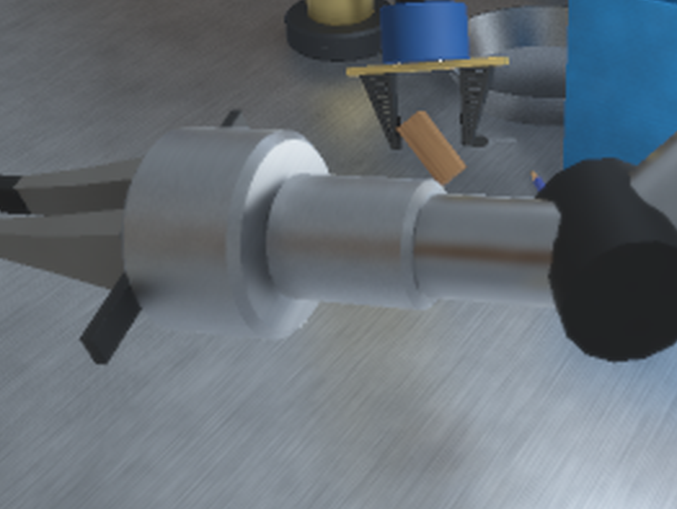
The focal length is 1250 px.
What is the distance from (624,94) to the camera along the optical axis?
108.7cm

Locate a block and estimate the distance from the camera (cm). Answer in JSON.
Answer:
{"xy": [432, 148], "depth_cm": 96.8}

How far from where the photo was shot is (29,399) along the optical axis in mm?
1002

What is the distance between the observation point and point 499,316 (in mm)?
1040

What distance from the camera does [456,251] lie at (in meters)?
0.45

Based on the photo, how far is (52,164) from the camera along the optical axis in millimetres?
1300

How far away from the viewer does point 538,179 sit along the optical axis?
3.929ft

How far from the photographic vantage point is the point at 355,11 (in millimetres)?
1454
